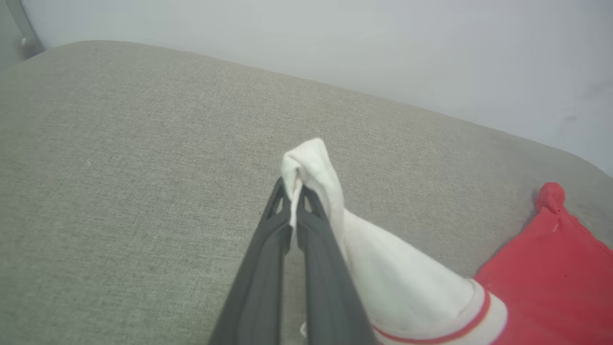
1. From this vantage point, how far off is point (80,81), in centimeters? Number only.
25.9
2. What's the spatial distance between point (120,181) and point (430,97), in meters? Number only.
0.655
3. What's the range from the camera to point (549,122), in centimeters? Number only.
63.8
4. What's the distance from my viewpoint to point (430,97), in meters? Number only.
0.601
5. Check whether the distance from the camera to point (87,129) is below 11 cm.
no
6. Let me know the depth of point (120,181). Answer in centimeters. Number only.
18.0
